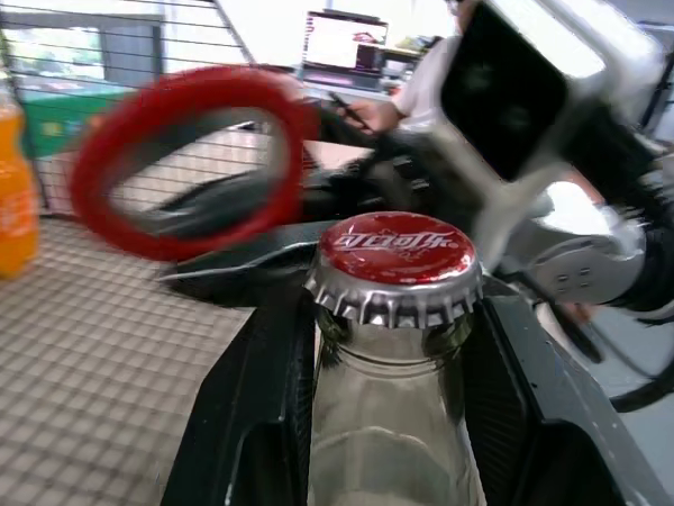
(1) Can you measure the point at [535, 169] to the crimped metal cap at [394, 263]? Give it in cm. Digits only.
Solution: 7.6
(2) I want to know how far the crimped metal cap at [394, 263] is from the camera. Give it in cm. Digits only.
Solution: 7.5
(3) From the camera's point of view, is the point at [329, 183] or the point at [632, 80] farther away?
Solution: point at [329, 183]
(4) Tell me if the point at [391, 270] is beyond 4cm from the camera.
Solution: Yes.
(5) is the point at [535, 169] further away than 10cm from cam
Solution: Yes.
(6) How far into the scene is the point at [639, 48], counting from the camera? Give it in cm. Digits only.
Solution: 11.1
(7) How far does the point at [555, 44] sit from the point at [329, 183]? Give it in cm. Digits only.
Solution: 8.1
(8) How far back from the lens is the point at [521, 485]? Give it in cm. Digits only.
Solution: 6.3
